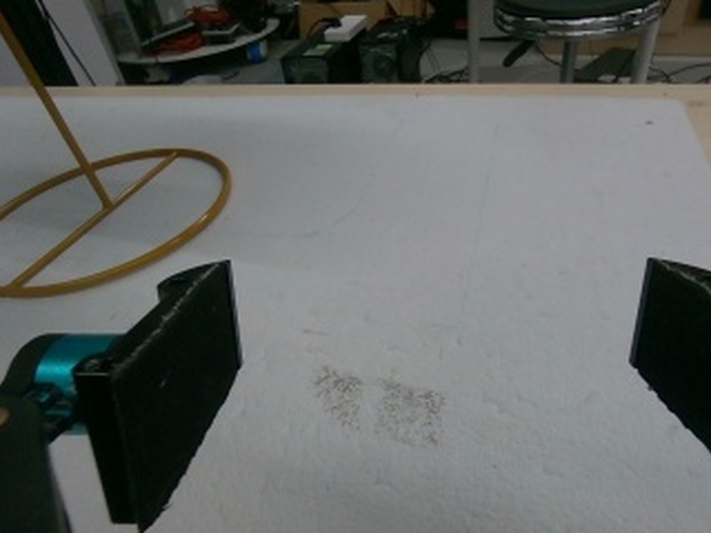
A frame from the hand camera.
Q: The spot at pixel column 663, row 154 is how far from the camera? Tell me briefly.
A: Around 280 mm.
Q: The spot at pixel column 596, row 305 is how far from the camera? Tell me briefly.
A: Around 197 mm.
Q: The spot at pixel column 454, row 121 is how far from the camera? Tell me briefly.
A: Around 351 mm.
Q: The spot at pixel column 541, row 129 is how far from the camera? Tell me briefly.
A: Around 323 mm.
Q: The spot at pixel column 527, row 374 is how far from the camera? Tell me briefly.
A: Around 176 mm.
